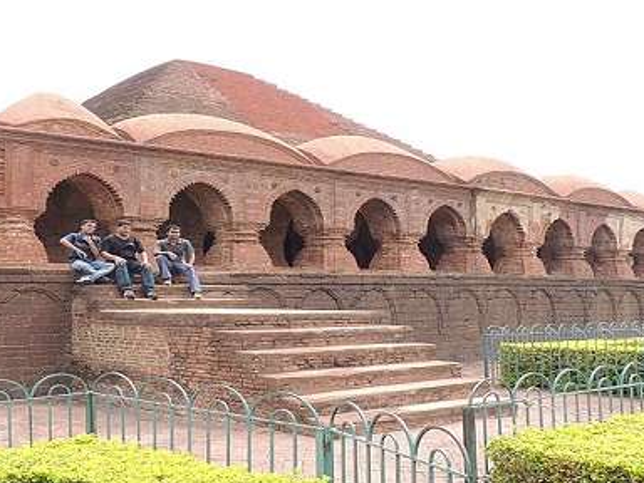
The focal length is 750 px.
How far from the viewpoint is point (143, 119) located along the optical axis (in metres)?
16.4

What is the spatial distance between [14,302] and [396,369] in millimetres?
5290

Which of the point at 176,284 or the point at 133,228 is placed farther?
the point at 133,228

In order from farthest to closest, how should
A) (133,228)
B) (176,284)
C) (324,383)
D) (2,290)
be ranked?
(133,228) → (176,284) → (2,290) → (324,383)

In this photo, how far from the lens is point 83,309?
10.4 meters

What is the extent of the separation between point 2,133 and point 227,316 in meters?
6.48

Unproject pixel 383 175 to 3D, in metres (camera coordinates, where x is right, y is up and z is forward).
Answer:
(1.49, 1.66, 19.34)

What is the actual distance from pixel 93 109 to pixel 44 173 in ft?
34.5

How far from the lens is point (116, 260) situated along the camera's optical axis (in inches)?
425

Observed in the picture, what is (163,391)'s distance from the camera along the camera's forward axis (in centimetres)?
885

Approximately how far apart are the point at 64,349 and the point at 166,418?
2886mm

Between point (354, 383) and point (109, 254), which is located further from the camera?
point (109, 254)

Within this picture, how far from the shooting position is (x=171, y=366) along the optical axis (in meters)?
8.88

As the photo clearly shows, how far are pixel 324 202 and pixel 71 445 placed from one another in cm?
1391

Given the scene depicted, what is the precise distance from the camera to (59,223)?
17.4 metres

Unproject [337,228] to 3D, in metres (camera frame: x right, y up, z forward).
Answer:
(0.35, 0.30, 18.31)

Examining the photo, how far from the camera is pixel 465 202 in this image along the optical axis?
21.5 metres

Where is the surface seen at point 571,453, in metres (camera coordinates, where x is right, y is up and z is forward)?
(1.28, -1.11, 4.11)

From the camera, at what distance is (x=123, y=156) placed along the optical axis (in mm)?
14505

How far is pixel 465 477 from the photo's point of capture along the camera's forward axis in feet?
12.8

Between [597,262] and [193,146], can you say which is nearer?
[193,146]

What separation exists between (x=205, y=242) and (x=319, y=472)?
50.9ft

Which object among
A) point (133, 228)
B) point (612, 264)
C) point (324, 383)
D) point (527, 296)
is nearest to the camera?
point (324, 383)
